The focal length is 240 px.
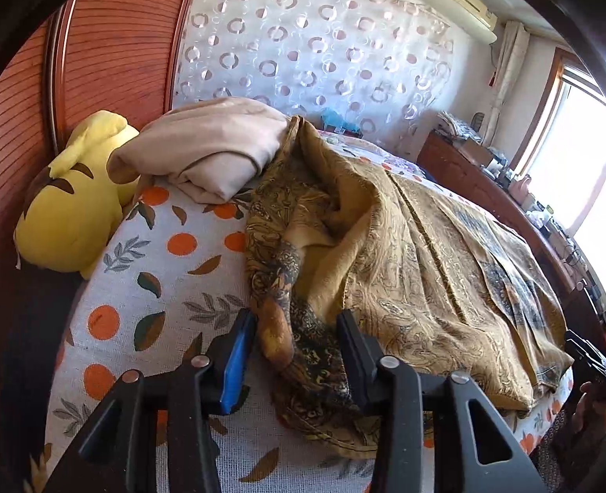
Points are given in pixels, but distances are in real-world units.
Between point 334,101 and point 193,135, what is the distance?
197.7cm

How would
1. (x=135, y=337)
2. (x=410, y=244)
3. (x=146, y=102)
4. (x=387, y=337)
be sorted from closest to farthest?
(x=135, y=337) < (x=387, y=337) < (x=410, y=244) < (x=146, y=102)

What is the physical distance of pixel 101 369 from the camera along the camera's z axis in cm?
7.7

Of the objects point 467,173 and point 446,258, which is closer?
point 446,258

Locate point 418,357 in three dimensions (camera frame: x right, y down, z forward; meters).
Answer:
(0.066, 0.062, 0.117)

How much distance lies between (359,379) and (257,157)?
0.187 m

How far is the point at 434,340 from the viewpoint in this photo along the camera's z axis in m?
0.127

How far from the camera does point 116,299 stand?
0.348ft

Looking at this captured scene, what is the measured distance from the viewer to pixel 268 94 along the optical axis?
65.75 inches

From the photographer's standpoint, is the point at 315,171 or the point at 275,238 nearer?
the point at 275,238

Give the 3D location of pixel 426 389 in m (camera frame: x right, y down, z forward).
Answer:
(0.043, 0.049, 0.066)

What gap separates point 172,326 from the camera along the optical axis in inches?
4.31

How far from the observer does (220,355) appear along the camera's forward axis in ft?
0.254

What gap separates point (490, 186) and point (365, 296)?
1.827 m

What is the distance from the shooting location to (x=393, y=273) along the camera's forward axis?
0.168 m

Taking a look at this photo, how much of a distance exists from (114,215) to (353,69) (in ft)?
6.528

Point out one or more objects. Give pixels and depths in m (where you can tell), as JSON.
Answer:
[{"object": "folded beige cloth", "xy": [207, 151], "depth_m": 0.172}, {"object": "mustard-gold garment", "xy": [418, 269], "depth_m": 0.194}, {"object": "yellow plush toy", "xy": [74, 214]}, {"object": "wooden headboard", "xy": [105, 53]}, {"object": "bed sheet", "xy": [164, 269], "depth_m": 0.132}]

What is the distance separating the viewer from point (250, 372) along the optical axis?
105 millimetres
